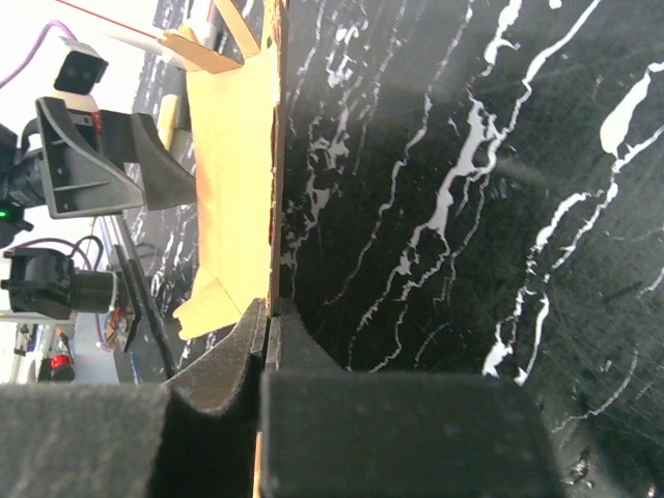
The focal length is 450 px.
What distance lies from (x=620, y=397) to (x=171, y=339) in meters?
0.42

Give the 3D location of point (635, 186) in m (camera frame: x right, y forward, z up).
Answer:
(0.103, 0.161, 0.021)

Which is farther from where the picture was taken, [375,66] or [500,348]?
[375,66]

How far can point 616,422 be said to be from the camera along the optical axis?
15.6 cm

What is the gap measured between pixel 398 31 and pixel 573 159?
13.4 cm

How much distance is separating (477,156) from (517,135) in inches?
0.75

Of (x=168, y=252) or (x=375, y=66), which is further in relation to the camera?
(x=168, y=252)

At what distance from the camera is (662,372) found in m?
0.15

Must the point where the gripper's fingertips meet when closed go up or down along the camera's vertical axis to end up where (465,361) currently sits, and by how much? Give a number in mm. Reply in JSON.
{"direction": "down", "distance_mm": 30}

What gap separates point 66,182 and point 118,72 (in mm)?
493

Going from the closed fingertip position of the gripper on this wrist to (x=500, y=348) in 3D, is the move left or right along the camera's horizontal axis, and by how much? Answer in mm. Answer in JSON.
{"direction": "right", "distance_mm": 89}

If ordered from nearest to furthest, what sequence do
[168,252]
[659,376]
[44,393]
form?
[44,393] → [659,376] → [168,252]

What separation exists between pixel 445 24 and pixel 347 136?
3.26 inches

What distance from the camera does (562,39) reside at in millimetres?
187

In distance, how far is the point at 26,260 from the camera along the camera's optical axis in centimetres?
55.7

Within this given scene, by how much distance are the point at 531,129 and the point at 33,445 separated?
204 mm

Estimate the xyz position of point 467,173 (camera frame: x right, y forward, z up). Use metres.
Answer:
(0.062, 0.214, 0.035)

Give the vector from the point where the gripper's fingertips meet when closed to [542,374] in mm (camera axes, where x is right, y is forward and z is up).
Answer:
(100, 29, -28)

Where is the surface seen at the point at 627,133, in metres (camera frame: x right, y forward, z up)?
(0.103, 0.166, 0.041)

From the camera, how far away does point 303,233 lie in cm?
30.8

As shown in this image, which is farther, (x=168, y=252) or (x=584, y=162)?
(x=168, y=252)

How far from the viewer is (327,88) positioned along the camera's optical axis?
0.31m

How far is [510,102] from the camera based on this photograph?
0.20m

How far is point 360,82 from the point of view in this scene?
0.28m

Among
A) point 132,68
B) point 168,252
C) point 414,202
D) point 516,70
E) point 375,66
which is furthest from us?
point 132,68

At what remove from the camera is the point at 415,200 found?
0.775 ft

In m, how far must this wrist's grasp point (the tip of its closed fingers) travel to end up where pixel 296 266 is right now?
0.16
